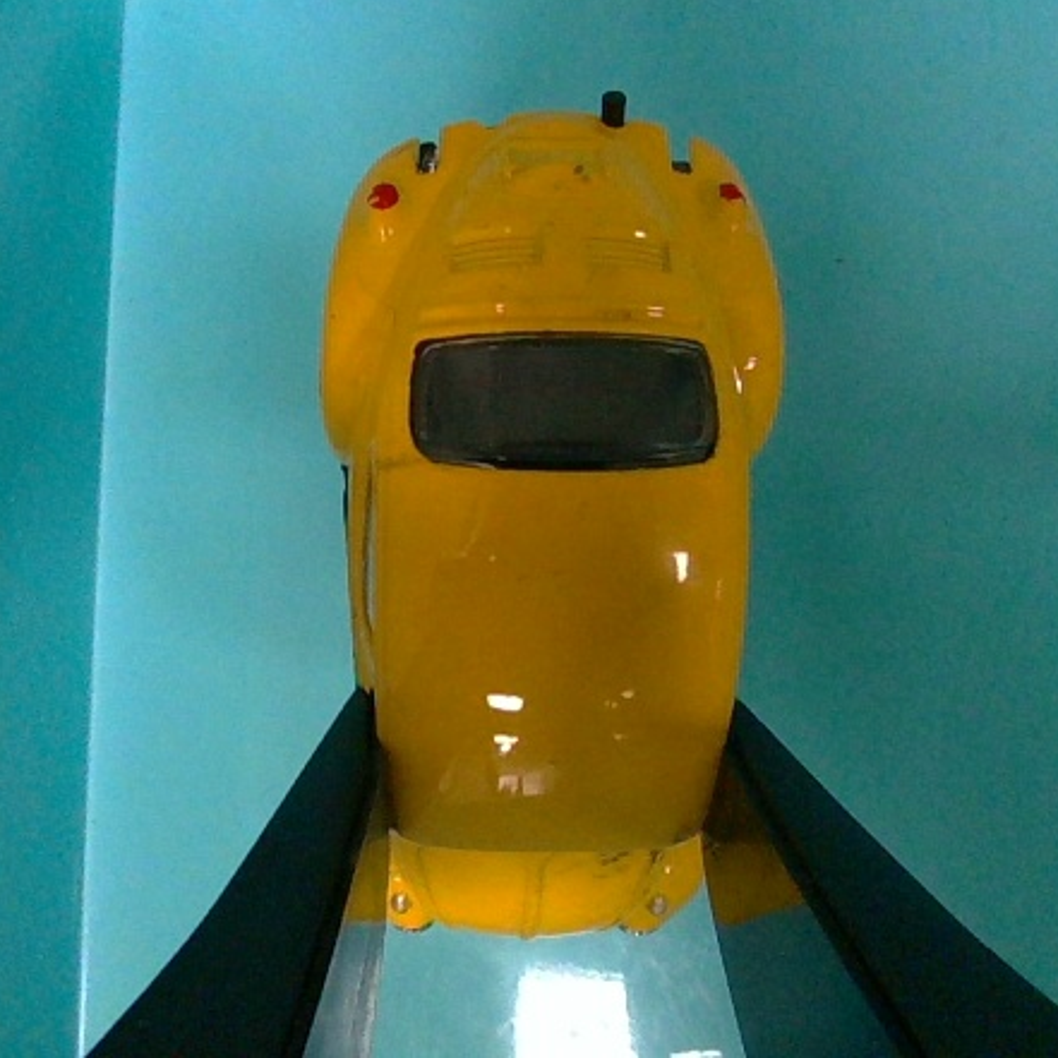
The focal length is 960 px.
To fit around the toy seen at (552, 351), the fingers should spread 3.6 cm.
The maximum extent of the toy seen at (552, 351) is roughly 8.1 cm.
